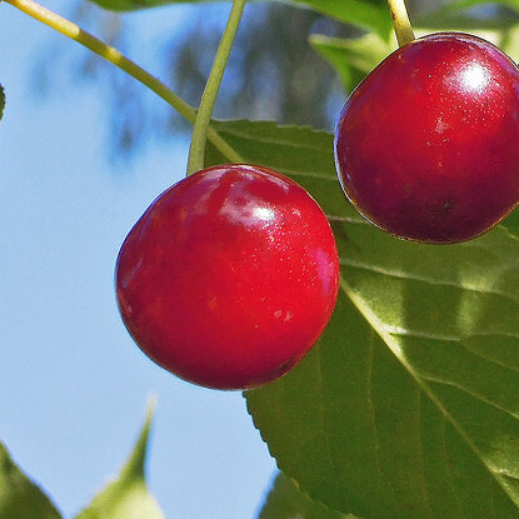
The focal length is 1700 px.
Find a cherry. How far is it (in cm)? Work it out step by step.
Pixel: (229, 278)
Edges: (154, 360), (304, 190)
Span in pixels = √((304 − 154)² + (360 − 190)²) = 227 px
Physical span ≈ 1.8 cm
Distance from the camera = focal length × physical span / span in pixels = 1700 × 1.8 / 227 = 13.5 cm
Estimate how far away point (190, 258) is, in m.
0.14
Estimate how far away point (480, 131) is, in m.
0.14
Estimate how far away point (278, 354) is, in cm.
13.7
